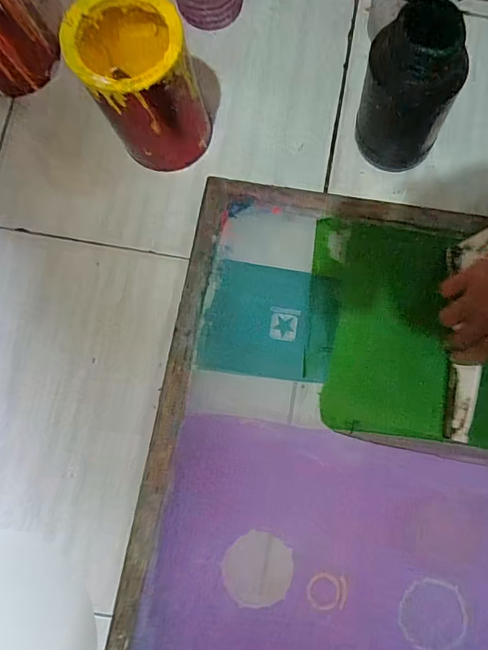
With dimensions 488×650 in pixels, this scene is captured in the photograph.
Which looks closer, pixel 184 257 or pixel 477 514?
pixel 477 514

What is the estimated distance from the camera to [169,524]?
43.4cm

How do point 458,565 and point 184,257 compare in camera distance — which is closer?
point 458,565

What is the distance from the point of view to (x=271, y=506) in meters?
0.418

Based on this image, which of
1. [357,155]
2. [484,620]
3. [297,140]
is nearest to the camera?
[484,620]

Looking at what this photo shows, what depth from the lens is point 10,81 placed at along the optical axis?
1.842 feet

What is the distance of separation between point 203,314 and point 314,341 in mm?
124

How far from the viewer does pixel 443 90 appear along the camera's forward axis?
1.276ft

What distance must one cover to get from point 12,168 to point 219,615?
56.0cm

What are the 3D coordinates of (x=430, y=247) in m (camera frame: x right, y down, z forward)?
(0.208, -0.085, 0.435)

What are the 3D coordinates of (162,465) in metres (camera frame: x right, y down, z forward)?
(-0.078, 0.146, 0.446)

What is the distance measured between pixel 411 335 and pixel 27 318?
442 mm

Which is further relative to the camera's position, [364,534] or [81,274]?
[81,274]

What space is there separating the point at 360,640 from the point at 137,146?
56.5 cm

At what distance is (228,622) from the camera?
0.400 metres

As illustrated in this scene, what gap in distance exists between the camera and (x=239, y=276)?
467mm

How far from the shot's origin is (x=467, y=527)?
0.378m

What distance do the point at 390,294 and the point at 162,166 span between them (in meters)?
0.309

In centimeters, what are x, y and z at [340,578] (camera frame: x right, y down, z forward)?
(9.8, 25.3, 39.4)

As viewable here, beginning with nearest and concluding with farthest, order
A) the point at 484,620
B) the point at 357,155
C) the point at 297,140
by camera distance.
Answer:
the point at 484,620
the point at 357,155
the point at 297,140

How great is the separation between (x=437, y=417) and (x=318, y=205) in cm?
26.6

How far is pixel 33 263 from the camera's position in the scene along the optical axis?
1.797 ft

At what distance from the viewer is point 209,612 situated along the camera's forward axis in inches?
16.00
